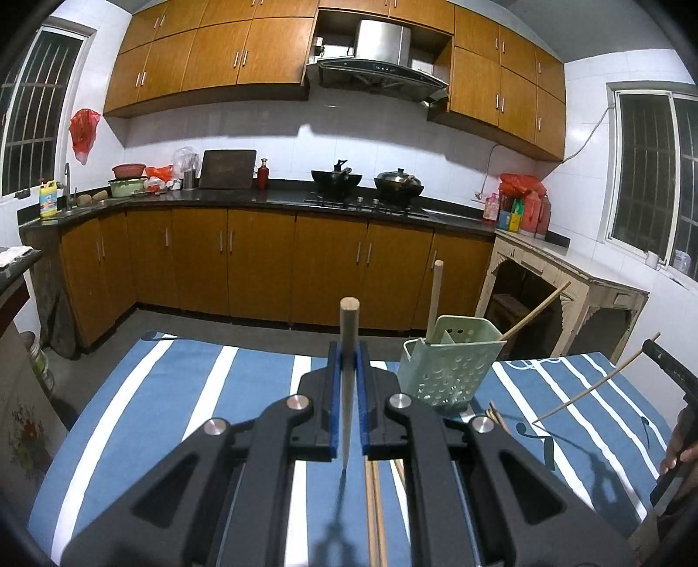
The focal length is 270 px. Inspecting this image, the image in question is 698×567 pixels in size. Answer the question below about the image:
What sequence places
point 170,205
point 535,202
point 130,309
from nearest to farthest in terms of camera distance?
point 170,205 → point 130,309 → point 535,202

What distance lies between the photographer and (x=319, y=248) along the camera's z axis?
4.680 ft

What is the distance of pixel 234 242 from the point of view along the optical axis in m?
1.369

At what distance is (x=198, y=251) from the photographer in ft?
4.487

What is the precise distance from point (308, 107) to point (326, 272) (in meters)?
1.207

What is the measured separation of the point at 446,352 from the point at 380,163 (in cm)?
177.4

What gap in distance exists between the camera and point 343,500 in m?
0.224

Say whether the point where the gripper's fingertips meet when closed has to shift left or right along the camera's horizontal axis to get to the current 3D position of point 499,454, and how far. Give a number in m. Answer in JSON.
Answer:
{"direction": "right", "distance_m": 0.040}

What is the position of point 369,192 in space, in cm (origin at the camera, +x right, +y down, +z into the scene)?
(14.9, -64.8, 182.0)

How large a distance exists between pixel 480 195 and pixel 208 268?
2.058 meters

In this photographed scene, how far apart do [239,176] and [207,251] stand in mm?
659

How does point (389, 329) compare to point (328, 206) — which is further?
point (389, 329)

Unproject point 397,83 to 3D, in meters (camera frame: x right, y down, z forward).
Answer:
(0.307, -1.251, 1.300)

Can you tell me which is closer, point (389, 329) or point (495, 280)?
point (495, 280)

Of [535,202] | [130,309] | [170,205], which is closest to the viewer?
[170,205]

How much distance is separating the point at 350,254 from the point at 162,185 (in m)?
1.528

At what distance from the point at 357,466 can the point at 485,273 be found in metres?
1.570

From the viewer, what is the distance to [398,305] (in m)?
1.609

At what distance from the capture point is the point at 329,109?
1611 mm

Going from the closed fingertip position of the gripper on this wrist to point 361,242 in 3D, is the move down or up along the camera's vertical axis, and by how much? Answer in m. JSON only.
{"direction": "up", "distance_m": 0.261}

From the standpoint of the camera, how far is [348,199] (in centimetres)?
157.3

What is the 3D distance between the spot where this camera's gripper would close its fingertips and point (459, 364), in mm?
241

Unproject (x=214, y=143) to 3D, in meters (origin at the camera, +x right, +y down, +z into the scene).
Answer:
(-0.998, -1.053, 1.616)

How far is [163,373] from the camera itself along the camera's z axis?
0.339 metres

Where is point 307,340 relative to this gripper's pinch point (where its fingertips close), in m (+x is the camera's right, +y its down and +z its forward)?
(-0.238, 0.295, 1.414)

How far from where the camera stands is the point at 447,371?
0.315 meters
